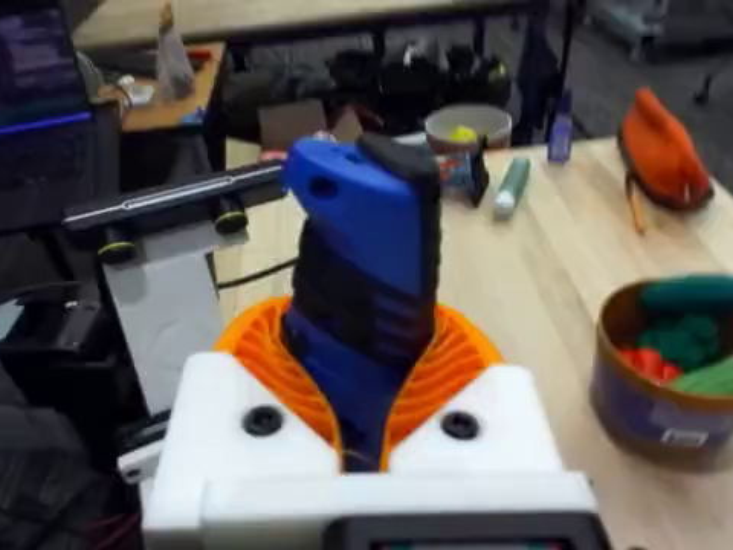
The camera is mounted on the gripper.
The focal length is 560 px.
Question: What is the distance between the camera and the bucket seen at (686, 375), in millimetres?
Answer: 482 millimetres

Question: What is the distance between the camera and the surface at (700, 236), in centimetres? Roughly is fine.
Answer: 73 centimetres

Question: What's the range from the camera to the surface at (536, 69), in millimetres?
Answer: 2134 millimetres

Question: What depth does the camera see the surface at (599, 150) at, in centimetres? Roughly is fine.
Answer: 91 centimetres

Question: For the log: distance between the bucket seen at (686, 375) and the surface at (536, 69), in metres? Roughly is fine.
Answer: 1.90 metres

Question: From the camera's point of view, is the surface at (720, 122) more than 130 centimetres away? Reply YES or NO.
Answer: YES

